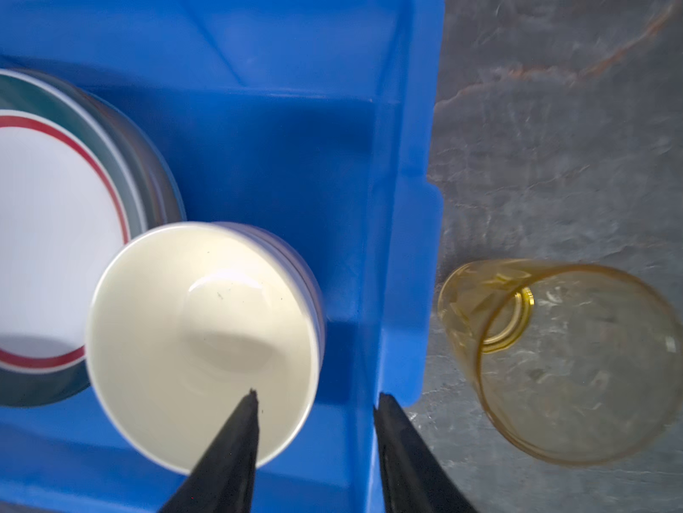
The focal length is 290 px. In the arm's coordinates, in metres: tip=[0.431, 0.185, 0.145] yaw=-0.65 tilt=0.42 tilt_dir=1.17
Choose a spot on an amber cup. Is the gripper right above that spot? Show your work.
Amber cup: pixel (568, 364)
Spot straight below the gripper: (322, 365)
Gap right in the image ≈ 0.172 m
Gap up in the image ≈ -0.038 m
Image right, in the arm's axes = (cos(yaw), sin(yaw)) = (cos(-0.65), sin(-0.65)) = (0.796, -0.605)
Image up, in the arm's axes = (-sin(yaw), cos(yaw)) = (0.605, 0.796)
Move = gap right × image right + gap up × image up = 0.172 × (0.796, -0.605) + (-0.038) × (0.605, 0.796) = (0.114, -0.134) m
Target = tip + move = (0.431, 0.185) + (0.114, -0.134) = (0.545, 0.051) m
Distance to move = √(0.114² + (-0.134)²) = 0.176 m
Lined up (within 0.02 m)? 0.176 ≥ 0.02, so no
